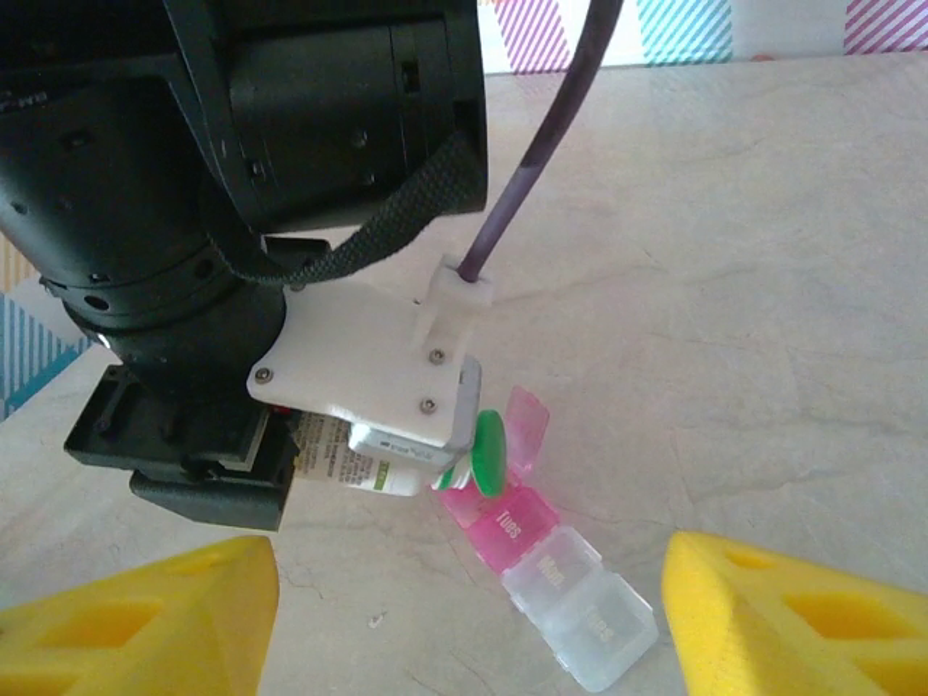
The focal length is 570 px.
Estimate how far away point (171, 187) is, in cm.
13.9
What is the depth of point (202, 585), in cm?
7.3
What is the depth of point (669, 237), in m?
0.390
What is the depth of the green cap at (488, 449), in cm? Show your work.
True span ~ 3.8 cm
Endpoints: (488, 411), (488, 496)
Span in the image = 496 - 411 = 85 px
Distance from the camera = focal length * true span / span in the image = 570 * 3.8 / 85 = 25.5 cm
